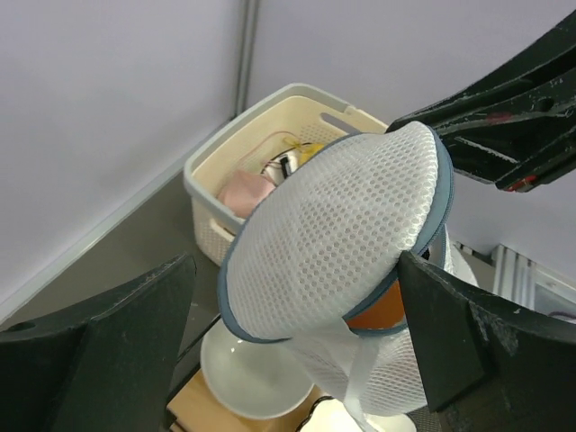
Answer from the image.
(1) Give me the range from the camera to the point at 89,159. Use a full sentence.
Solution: In camera coordinates, the point at 89,159 has a depth of 561mm.
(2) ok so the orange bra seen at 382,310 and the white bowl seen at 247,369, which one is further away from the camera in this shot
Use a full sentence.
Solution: As for the orange bra seen at 382,310 and the white bowl seen at 247,369, the farther away is the white bowl.
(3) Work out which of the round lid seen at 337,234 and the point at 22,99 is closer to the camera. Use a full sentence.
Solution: Between the point at 22,99 and the round lid seen at 337,234, the nearer to the camera turns out to be the round lid seen at 337,234.
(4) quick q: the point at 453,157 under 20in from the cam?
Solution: Yes
